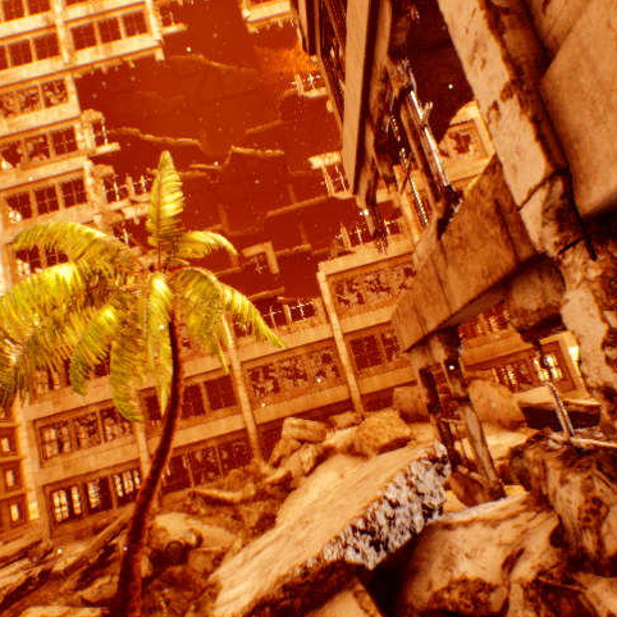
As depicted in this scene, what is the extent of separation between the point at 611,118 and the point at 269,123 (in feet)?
104

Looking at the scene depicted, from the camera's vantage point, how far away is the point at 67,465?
18786 millimetres

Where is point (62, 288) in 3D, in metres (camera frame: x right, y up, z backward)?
(-4.59, 0.34, -7.92)

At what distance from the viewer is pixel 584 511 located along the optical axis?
2380mm

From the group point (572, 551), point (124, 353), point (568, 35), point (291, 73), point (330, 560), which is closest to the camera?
point (568, 35)

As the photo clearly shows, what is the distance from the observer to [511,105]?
2.08m

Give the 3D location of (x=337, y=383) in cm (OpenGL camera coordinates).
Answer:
(139, -357, -1898)

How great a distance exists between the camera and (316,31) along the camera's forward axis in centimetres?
757

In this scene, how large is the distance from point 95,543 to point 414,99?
44.8 ft

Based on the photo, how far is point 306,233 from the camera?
1200 inches

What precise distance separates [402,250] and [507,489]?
13549mm

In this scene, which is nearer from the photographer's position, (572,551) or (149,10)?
(572,551)

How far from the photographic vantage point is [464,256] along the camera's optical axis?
10.8 ft

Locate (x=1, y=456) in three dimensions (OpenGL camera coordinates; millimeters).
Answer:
(-27481, -13429, -37222)

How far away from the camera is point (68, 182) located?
880 inches

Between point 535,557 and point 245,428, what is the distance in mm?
17184

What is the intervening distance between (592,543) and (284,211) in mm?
25746

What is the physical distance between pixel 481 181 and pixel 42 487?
2255cm

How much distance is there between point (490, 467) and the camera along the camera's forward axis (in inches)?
182

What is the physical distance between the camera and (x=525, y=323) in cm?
278

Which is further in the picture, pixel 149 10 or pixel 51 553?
pixel 149 10

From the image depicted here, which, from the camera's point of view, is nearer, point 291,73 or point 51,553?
point 51,553

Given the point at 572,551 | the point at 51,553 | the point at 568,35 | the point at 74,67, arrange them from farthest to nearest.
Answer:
the point at 74,67
the point at 51,553
the point at 572,551
the point at 568,35
